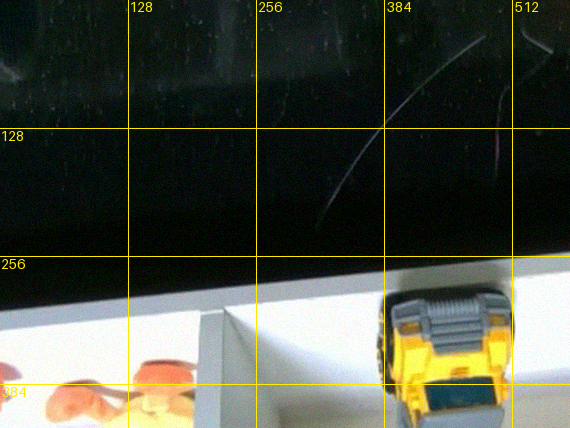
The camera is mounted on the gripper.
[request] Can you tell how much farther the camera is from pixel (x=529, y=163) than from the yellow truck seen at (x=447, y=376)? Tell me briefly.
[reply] That's about 0.113 meters.
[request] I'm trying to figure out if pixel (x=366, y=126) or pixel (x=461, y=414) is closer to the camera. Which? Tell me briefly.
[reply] It's pixel (x=461, y=414).
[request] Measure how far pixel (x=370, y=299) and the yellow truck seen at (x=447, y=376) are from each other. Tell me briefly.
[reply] ~0.063 meters
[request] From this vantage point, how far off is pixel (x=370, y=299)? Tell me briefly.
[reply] Around 0.296 meters.
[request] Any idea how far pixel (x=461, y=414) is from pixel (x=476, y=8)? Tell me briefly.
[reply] Looks like 0.182 meters.
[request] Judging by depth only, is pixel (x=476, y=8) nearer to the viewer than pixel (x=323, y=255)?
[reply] Yes.
